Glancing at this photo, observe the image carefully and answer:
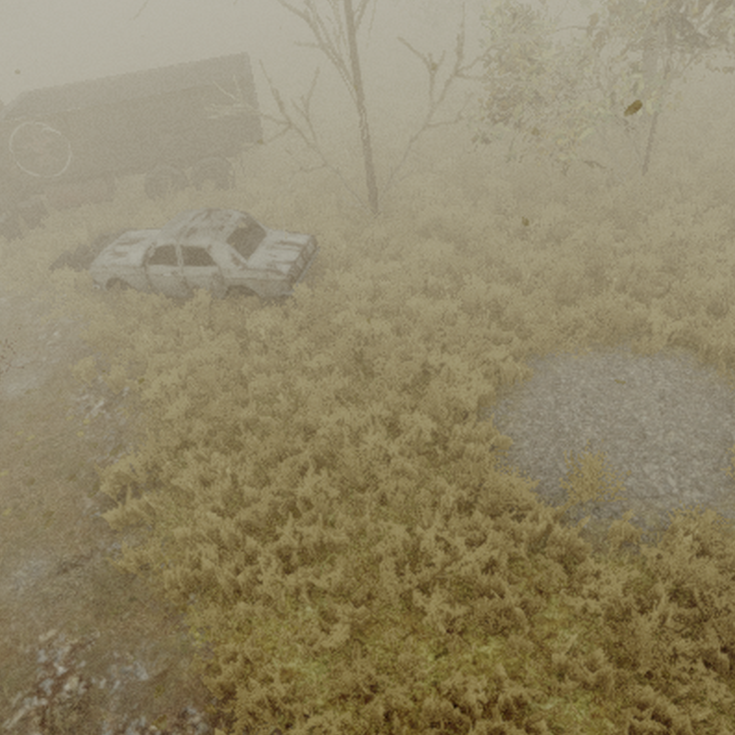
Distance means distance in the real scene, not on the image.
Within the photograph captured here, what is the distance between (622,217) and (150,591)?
34.4ft

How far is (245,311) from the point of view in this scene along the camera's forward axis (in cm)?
1058

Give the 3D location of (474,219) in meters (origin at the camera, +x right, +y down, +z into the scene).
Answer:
(2.05, -2.79, 11.95)

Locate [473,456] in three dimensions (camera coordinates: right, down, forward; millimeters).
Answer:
(1326, 1163, 7504)

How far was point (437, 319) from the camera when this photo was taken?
31.9 feet

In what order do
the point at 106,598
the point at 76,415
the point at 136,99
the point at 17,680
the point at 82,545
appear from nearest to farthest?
the point at 17,680 → the point at 106,598 → the point at 82,545 → the point at 76,415 → the point at 136,99

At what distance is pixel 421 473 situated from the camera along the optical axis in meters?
7.50

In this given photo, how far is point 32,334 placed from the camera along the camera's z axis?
11.4 metres

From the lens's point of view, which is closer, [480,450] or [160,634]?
[160,634]

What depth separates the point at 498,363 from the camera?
900cm

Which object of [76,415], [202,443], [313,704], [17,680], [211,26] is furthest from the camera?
[211,26]

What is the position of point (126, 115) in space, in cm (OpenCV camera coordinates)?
(-556, -569, 1405)

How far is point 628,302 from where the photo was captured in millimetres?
9794

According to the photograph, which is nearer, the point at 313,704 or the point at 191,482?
the point at 313,704

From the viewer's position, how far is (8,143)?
14.0 metres

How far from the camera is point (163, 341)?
10.4 m

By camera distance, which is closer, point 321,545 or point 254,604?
point 254,604

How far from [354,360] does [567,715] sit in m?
5.65

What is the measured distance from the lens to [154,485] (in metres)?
7.87

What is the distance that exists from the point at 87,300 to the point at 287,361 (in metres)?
5.29

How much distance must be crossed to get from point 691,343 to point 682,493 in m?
3.04

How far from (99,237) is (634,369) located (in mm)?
11350

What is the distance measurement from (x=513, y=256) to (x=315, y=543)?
6.76m
